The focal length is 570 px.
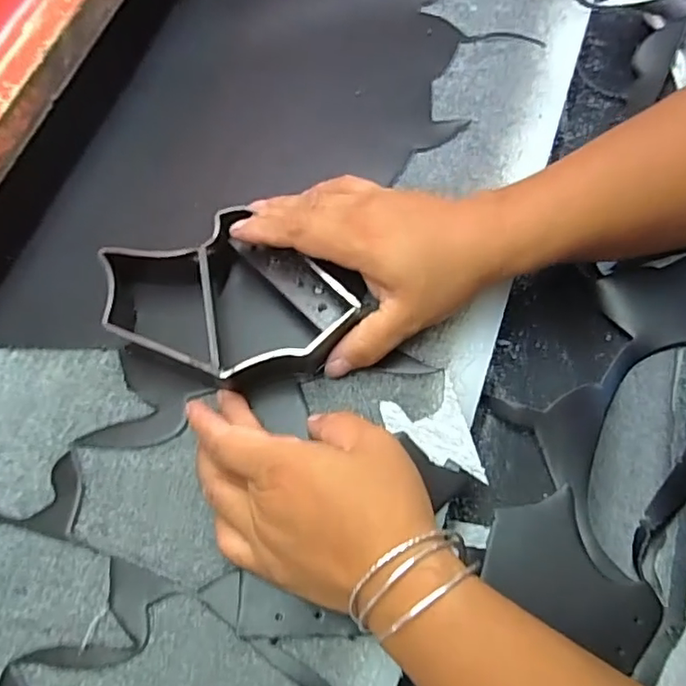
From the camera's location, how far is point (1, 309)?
38.7cm

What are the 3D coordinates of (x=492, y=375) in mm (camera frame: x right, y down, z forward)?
(104, 24, 383)

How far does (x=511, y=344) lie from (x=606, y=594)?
6.79 inches

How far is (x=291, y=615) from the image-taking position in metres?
0.286

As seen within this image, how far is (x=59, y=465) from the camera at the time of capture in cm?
33.3

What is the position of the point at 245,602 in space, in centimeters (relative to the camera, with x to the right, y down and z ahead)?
(-5.1, 13.8, 29.1)

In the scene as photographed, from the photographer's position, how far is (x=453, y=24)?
48.5 cm

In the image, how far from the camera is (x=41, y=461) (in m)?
0.335

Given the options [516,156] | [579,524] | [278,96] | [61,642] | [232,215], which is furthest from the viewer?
[278,96]

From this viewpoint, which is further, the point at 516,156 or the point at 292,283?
the point at 516,156

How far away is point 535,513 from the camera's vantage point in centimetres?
33.3

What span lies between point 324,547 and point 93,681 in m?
0.142

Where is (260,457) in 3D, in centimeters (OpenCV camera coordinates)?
(-3.8, 5.6, 26.9)

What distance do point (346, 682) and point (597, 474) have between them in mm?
199

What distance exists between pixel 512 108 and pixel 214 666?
42.3 centimetres

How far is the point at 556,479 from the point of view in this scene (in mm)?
340

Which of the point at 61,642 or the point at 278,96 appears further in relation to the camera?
the point at 278,96

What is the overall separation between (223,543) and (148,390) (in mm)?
111

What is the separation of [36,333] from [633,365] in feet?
1.259

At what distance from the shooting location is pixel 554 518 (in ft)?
1.081

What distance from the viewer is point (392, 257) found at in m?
0.327

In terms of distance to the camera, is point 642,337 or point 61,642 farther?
point 642,337

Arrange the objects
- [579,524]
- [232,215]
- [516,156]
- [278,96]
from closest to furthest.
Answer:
[579,524] < [232,215] < [516,156] < [278,96]
